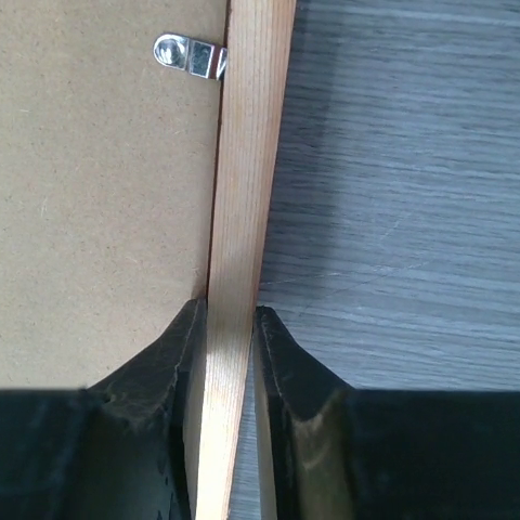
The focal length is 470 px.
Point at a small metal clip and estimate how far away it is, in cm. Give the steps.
Position in the image: (187, 54)
Endpoints: (154, 46), (225, 65)
Span in the image = √((225 − 154)² + (65 − 46)²) = 73 px
Actual span ≈ 2.0 cm
Depth = focal length × actual span ÷ span in the image = 470 × 2.0 ÷ 73 = 12.9 cm
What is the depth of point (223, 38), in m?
0.120
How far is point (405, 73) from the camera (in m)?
0.122
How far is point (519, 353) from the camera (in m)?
0.158
